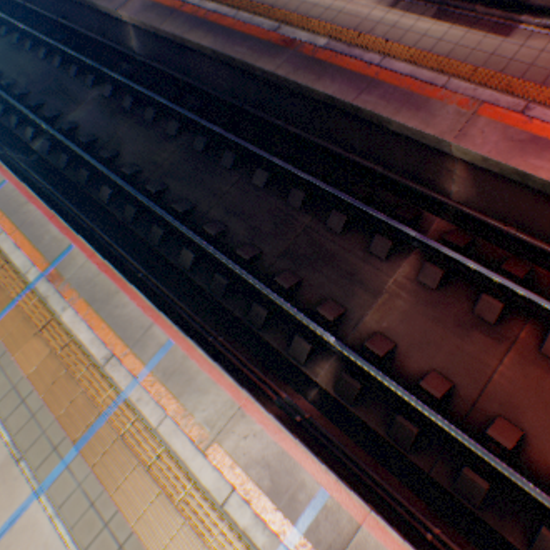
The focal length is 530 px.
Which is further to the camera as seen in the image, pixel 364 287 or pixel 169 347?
pixel 364 287

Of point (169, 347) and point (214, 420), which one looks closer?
point (214, 420)

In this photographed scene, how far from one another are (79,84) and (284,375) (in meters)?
10.6

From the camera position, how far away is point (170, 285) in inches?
390

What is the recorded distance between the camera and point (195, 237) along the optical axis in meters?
9.82

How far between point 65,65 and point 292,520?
1410 centimetres

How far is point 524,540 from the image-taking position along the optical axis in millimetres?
6163

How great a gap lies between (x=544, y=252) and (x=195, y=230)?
20.4ft

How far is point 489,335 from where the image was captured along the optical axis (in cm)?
725

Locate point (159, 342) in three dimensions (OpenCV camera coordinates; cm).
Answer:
(-156, 87, 797)

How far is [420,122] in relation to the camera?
7.84 m

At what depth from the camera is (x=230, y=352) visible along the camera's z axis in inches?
332

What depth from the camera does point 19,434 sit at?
8.21m

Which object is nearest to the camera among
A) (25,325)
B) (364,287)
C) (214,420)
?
(214,420)

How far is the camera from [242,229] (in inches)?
392

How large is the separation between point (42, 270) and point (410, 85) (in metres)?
6.92

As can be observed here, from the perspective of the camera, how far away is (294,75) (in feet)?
31.3

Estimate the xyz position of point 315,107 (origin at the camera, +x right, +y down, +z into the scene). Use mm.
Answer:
(790, -3196, 9735)

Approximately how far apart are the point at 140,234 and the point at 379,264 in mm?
5000

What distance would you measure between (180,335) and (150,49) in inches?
349

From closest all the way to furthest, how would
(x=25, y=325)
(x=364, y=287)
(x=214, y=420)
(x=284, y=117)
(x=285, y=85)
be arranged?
(x=214, y=420)
(x=364, y=287)
(x=25, y=325)
(x=285, y=85)
(x=284, y=117)

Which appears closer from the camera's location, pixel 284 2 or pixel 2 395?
pixel 2 395

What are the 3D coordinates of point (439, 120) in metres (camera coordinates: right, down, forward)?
(2.54, -2.39, 7.72)
